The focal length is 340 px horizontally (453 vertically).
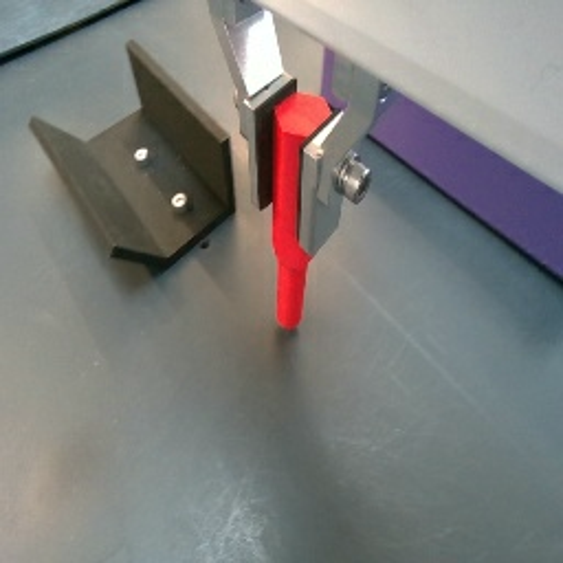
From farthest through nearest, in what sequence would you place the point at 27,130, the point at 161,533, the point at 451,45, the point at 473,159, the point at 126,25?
the point at 126,25, the point at 27,130, the point at 473,159, the point at 161,533, the point at 451,45

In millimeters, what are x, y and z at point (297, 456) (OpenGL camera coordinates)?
(12, -67, -175)

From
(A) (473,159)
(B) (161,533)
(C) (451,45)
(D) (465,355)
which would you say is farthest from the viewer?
(A) (473,159)

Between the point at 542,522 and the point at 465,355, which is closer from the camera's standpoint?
the point at 542,522

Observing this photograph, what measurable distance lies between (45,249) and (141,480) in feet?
0.469

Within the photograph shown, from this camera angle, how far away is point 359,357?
199 millimetres

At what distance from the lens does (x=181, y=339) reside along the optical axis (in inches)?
8.00

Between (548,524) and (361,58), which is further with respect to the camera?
(548,524)

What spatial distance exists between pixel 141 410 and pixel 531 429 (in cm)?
20.8

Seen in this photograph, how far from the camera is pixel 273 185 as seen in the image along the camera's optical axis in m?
0.148

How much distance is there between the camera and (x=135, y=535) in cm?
15.9

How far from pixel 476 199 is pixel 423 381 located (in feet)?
0.364

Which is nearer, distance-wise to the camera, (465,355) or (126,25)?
(465,355)

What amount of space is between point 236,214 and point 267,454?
0.416 ft

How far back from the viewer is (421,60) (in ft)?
0.213

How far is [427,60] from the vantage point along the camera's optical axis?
0.210 feet

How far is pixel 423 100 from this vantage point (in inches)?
2.67

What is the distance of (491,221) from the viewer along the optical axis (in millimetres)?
234

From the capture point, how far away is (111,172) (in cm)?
25.6

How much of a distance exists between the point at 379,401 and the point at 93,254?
0.195 m

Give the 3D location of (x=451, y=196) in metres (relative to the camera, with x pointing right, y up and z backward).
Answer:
(0.129, 0.046, -0.249)

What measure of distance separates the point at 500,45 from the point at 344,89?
0.164ft

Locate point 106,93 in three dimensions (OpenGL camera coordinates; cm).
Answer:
(-15.4, 12.9, -31.1)
